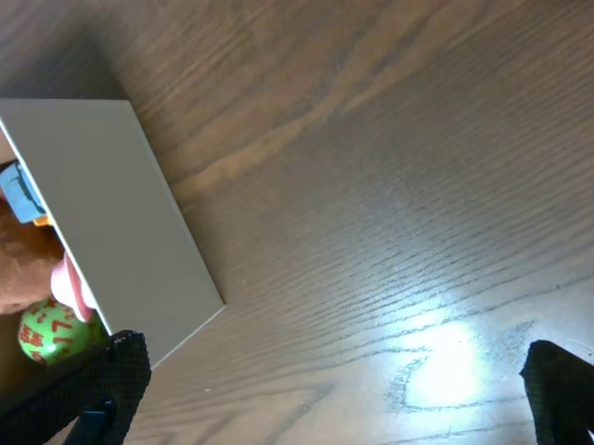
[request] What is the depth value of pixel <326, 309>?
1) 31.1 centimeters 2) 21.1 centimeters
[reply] 1
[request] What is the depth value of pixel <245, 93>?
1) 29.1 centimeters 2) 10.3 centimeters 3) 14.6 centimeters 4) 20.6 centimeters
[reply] 1
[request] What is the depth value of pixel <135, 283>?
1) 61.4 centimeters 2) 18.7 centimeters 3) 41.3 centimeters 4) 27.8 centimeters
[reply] 4
